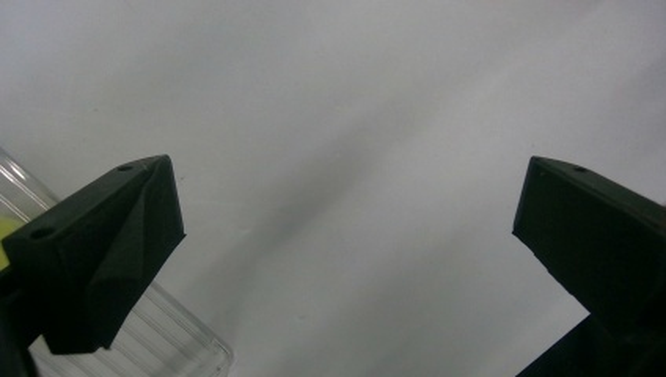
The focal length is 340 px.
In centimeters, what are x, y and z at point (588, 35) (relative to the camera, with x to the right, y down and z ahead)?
(12.9, -7.8, 17.1)

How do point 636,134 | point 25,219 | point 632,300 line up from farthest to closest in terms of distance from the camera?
point 636,134 > point 25,219 > point 632,300

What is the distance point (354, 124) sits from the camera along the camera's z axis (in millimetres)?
168

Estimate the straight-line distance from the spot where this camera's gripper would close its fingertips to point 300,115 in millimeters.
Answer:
68

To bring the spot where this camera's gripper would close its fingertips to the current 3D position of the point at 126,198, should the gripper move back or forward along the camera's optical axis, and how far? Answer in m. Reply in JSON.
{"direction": "back", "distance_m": 0.040}

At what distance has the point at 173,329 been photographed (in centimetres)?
17.4

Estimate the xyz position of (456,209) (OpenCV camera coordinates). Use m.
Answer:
(0.065, 0.011, 0.179)

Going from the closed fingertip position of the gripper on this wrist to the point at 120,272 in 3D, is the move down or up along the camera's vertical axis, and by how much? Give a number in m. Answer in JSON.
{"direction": "down", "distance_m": 0.021}

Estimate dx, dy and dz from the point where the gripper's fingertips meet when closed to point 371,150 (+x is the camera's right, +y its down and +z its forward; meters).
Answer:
(0.014, -0.015, 0.063)

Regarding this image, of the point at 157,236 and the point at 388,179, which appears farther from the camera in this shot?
the point at 388,179

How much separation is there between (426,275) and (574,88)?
124 mm

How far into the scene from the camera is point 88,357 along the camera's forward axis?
0.172 meters

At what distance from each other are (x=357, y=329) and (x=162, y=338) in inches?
3.99

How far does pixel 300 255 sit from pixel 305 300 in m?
0.025

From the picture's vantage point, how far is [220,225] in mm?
169

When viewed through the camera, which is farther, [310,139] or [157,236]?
[310,139]

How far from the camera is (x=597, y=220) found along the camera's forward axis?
0.069m

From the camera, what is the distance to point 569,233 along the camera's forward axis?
0.251 feet

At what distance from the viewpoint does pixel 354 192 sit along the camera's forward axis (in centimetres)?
17.3

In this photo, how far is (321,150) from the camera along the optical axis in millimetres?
168

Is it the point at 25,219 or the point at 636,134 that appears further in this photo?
the point at 636,134

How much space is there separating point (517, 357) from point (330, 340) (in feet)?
0.362

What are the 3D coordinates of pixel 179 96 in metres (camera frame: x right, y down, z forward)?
(-0.071, -0.043, 0.158)

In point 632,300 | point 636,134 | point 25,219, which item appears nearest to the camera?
point 632,300

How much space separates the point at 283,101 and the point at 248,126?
20 millimetres

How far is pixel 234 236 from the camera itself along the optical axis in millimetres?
171

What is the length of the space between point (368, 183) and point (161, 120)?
0.104 m
